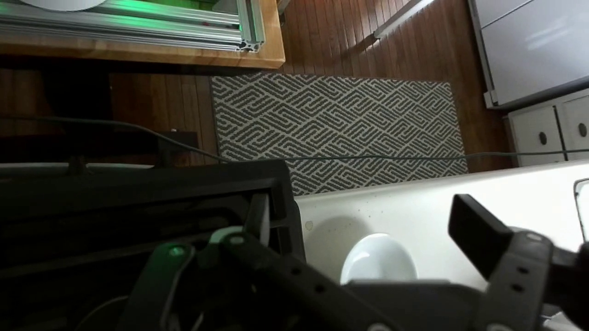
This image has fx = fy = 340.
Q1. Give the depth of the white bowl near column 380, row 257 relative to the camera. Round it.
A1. 0.5 meters

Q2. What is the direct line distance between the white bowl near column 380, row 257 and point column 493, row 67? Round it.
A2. 2.1 meters

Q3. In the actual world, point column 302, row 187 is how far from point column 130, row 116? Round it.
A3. 0.7 meters

